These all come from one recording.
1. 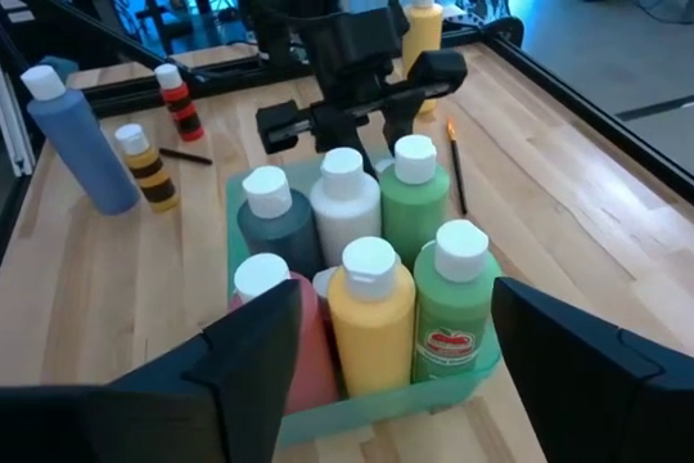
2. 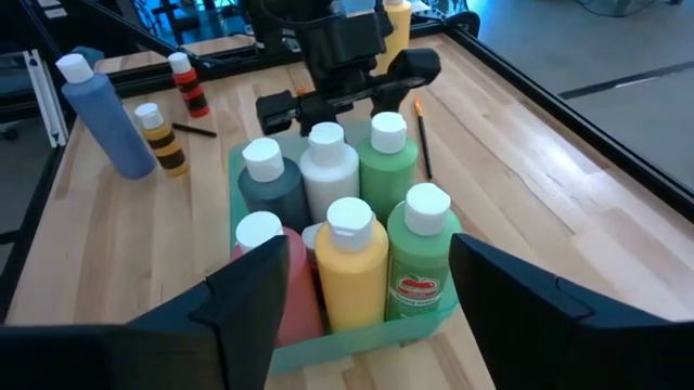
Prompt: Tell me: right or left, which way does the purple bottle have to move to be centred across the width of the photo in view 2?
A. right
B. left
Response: A.

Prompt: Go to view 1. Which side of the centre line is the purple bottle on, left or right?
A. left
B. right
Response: A.

